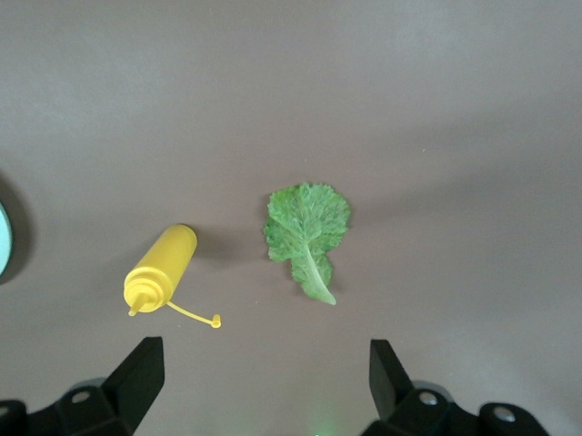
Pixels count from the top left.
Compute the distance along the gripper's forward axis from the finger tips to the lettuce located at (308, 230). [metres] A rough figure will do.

Approximately 0.31 m.

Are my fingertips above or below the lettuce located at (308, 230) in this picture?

Below.

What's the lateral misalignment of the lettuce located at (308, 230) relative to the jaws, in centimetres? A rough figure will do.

Right by 3 cm.

